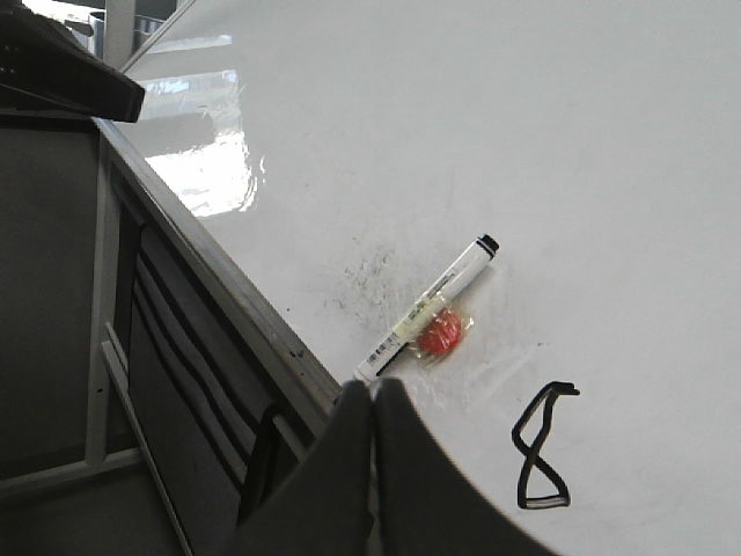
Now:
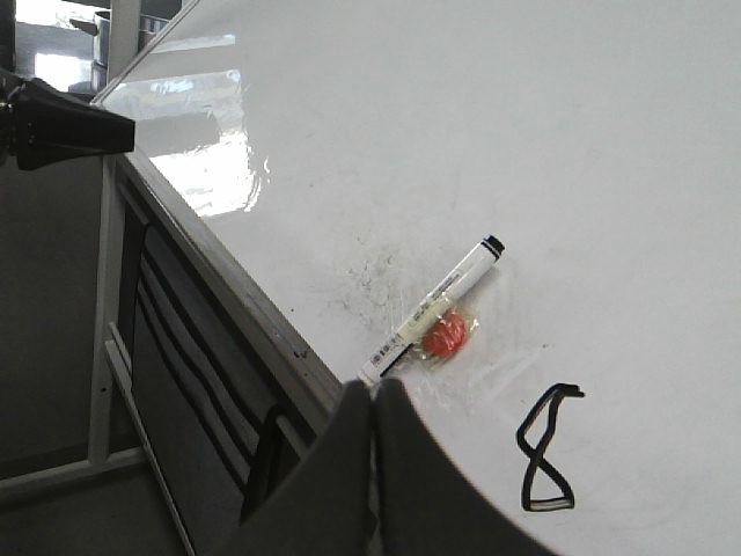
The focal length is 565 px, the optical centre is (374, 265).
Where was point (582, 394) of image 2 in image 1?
[577, 392]
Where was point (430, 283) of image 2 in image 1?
[425, 282]
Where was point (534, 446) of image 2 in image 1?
[529, 444]
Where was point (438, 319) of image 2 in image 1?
[433, 317]
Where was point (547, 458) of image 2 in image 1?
[542, 456]
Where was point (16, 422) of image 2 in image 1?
[13, 423]
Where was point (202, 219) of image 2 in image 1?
[198, 219]
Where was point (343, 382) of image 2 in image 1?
[341, 382]
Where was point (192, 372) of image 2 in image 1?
[189, 372]
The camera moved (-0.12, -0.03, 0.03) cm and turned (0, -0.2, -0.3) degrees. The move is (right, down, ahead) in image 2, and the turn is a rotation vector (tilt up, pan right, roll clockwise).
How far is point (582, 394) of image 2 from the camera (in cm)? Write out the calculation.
In image 1: (577, 392)
Lens distortion: small
With the camera's turn undone = (577, 392) rotated by (0, 0.2, 0.3) degrees = (579, 393)
Shift in x = 579 - 582 = -3 px, too small to triangulate
Depth by eye ≈ 29.2 cm
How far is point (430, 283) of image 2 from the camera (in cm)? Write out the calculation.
In image 1: (425, 282)
Lens distortion: small
With the camera's turn undone = (425, 282) rotated by (0, 0.2, 0.3) degrees = (427, 282)
Shift in x = 427 - 430 = -3 px, too small to triangulate
Depth by eye ≈ 37.7 cm
